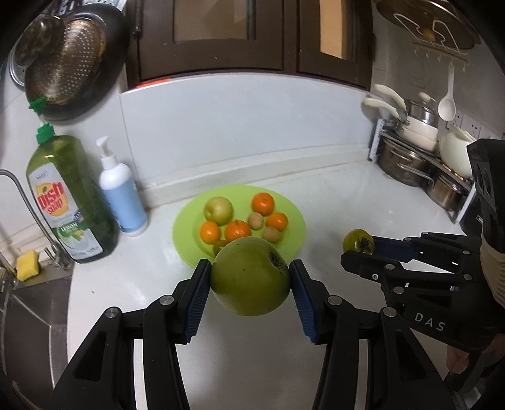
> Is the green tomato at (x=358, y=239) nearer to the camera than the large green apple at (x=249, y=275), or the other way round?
large green apple
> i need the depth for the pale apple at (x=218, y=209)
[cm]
31.1
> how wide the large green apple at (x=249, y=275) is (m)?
0.045
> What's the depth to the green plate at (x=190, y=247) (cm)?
28.5
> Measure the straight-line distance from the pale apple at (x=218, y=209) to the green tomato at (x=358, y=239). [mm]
222
